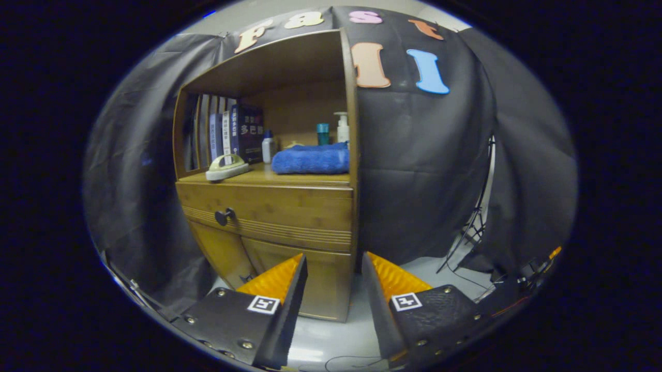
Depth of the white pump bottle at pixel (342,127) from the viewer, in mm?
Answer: approximately 511 millimetres
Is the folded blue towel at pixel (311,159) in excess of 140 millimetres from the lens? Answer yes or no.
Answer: yes
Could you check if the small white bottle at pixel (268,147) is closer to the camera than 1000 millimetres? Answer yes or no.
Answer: yes
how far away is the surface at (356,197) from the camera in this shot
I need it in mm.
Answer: approximately 297 millimetres
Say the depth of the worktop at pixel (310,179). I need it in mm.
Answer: approximately 311 millimetres
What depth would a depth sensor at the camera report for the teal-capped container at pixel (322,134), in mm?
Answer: approximately 526 millimetres
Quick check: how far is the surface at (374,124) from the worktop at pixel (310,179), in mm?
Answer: approximately 462 millimetres
